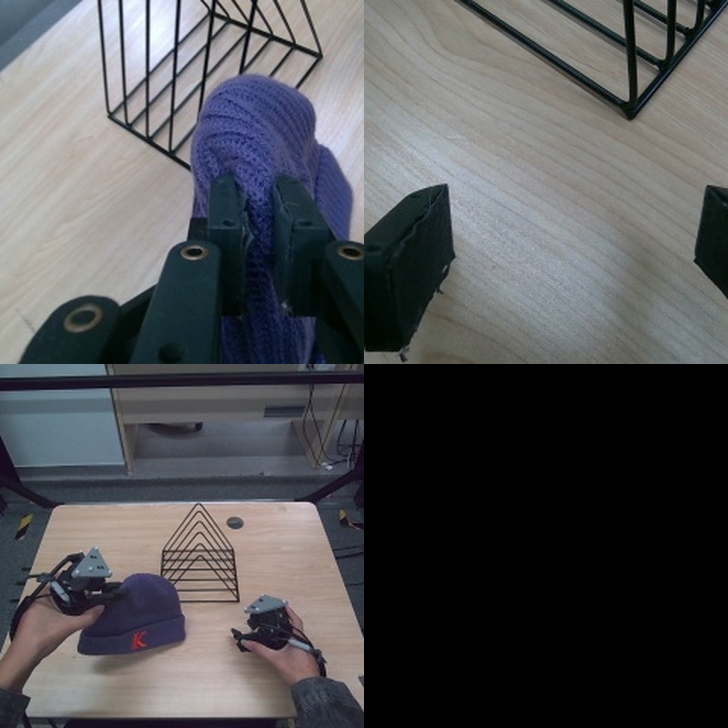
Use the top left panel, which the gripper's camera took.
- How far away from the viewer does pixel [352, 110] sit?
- 0.311 meters
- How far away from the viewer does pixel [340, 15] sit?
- 0.365 meters
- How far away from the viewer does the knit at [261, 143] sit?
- 0.110 meters
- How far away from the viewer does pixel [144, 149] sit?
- 0.348 meters
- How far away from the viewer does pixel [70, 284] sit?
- 0.306 meters
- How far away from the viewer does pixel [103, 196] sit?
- 0.336 meters
